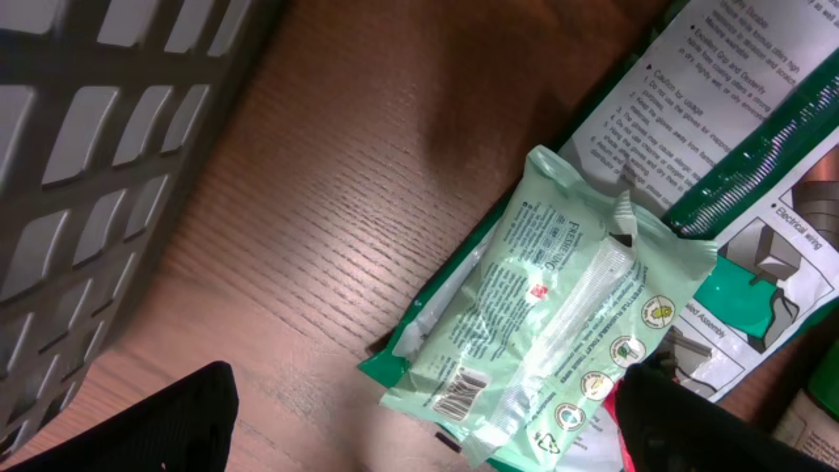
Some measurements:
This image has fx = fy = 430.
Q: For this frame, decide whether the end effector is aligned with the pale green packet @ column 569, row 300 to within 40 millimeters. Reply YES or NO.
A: NO
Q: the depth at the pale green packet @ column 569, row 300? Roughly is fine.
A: 163 millimeters
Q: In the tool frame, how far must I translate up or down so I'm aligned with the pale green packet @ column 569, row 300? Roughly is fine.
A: 21 millimeters down
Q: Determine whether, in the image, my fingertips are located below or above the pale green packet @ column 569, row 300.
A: below
